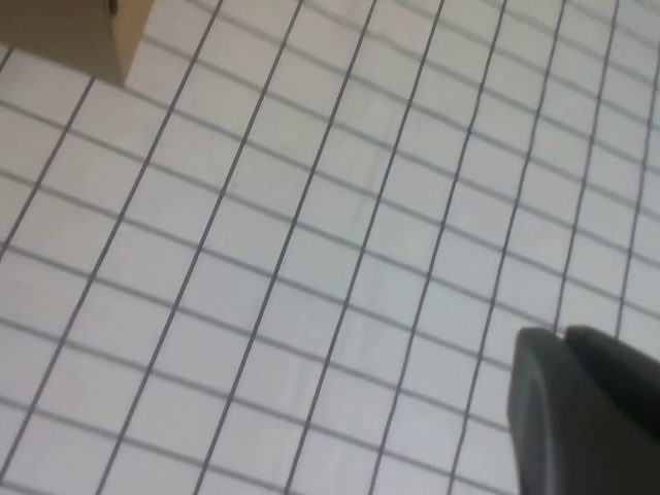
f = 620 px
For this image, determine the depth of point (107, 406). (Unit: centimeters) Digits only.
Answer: 33.8
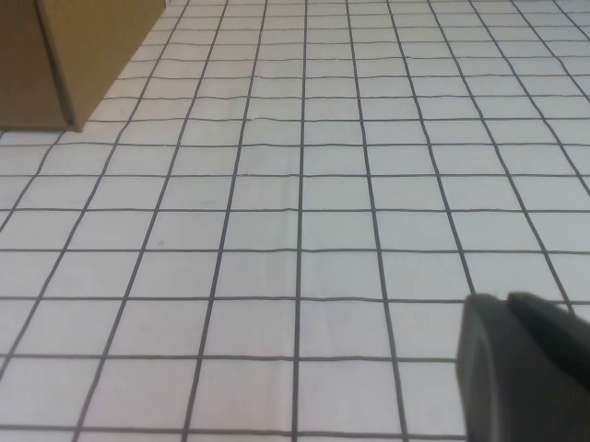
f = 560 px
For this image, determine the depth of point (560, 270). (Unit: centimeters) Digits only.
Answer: 31.1
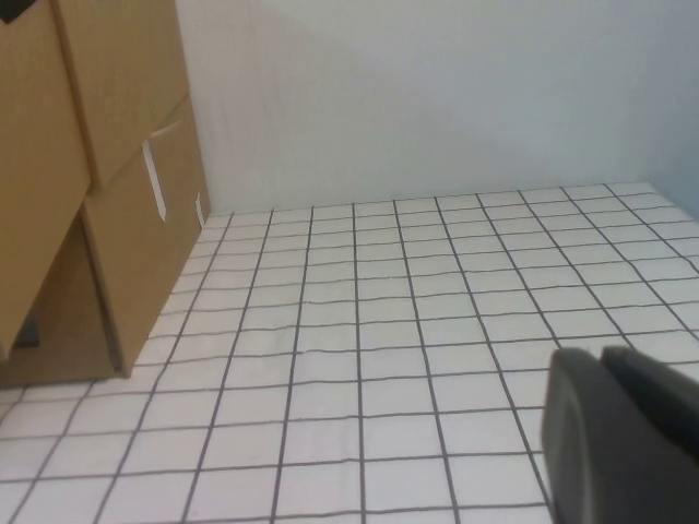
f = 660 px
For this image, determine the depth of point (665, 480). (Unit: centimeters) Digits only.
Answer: 7.2
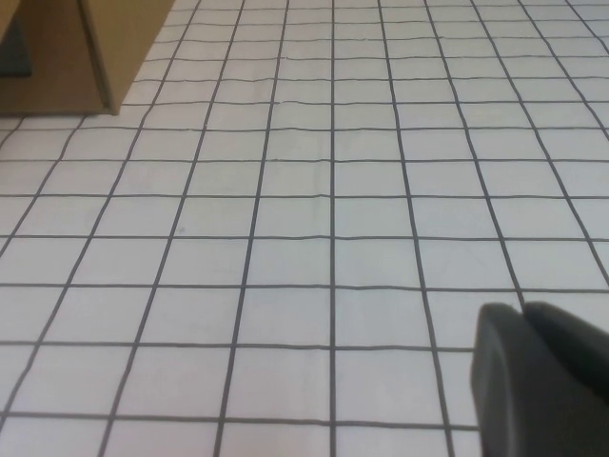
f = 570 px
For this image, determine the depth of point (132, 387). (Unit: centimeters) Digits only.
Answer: 26.0
